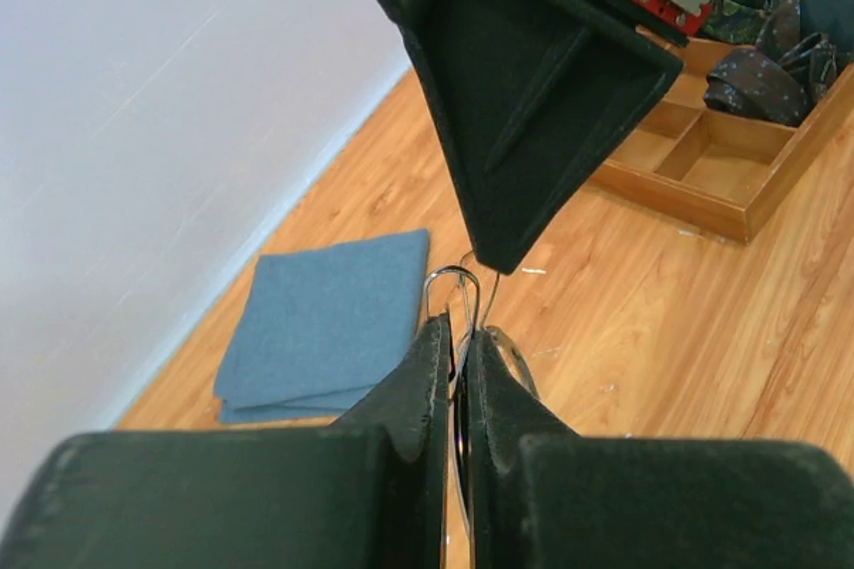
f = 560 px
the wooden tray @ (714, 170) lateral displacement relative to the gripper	right by 228mm
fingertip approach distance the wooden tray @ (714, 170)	324mm
